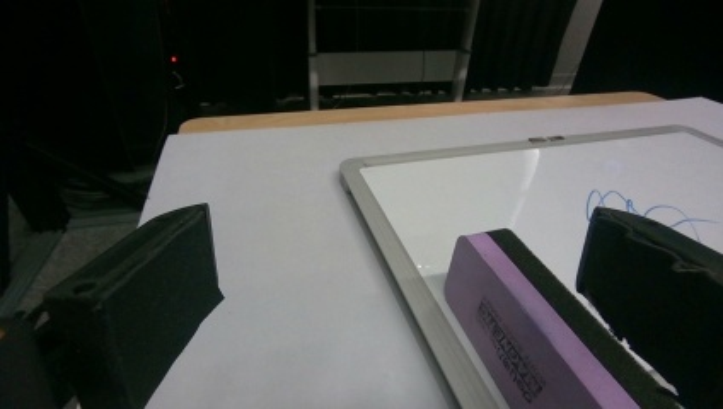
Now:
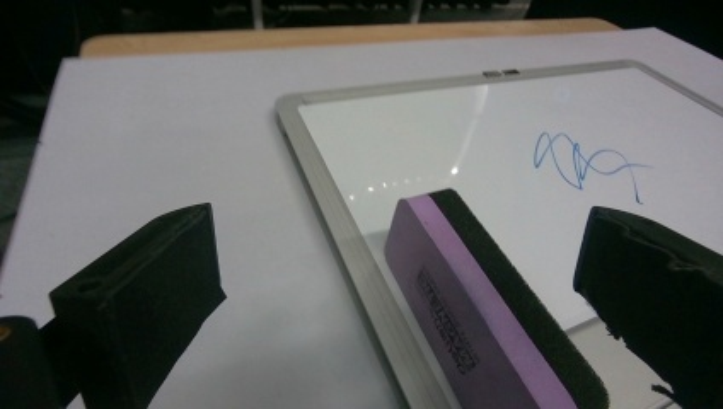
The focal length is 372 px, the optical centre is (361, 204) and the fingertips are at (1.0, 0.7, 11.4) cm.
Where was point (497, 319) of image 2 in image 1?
[561, 338]
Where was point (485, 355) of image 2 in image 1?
[550, 375]
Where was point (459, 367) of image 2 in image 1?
[525, 395]
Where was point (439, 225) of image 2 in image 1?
[497, 257]
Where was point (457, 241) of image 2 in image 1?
[516, 271]
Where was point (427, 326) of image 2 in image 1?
[489, 358]
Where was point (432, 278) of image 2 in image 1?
[493, 307]
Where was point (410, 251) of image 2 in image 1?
[469, 284]
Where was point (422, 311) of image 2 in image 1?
[483, 343]
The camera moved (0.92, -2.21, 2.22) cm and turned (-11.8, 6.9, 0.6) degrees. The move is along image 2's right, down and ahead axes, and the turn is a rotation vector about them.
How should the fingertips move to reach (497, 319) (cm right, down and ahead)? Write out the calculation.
In image 1: (561, 338)
Lens distortion: small
Corrected for the turn = (561, 338) rotated by (11.8, -6.9, -0.6) degrees = (499, 250)
Disparity in y = 250 - 319 = -69 px
Pixels from centre = 250 - 204 = 46 px
Depth = (focal length * move down - pixels from centre * move ahead) / disparity = (372 * (-2.21) - 46 * 2.22) / (-69) = (-822.12 - 102.12) / (-69) = -924.24 / (-69) = 13.4 cm
Right of the camera = (x - centre x) * depth / focal length = (497 - 361) * 13.4 / 372 = 4.9 cm
Down from the camera = (y - centre y) * depth / focal length = (319 - 204) * 13.4 / 372 = 4.1 cm
From the fingertips = (right, down, depth) - fingertips = (4.9, 4.1, 13.4) - (1.0, 0.7, 11.4) = (3.9, 3.4, 2.0) cm
Between the fingers? no
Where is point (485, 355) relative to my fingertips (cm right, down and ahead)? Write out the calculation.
In image 1: (550, 375)
Lens distortion: small
Corrected for the turn = (550, 375) rotated by (11.8, -6.9, -0.6) degrees = (488, 282)
Disparity in y = 282 - 355 = -73 px
Pixels from centre = 282 - 204 = 78 px
Depth = (focal length * move down - pixels from centre * move ahead) / disparity = (372 * (-2.21) - 78 * 2.22) / (-73) = (-822.12 - 173.16) / (-73) = -995.28 / (-73) = 13.6 cm
Right of the camera = (x - centre x) * depth / focal length = (485 - 361) * 13.6 / 372 = 4.5 cm
Down from the camera = (y - centre y) * depth / focal length = (355 - 204) * 13.6 / 372 = 5.5 cm
From the fingertips = (right, down, depth) - fingertips = (4.5, 5.5, 13.6) - (1.0, 0.7, 11.4) = (3.5, 4.8, 2.2) cm
Between the fingers? no
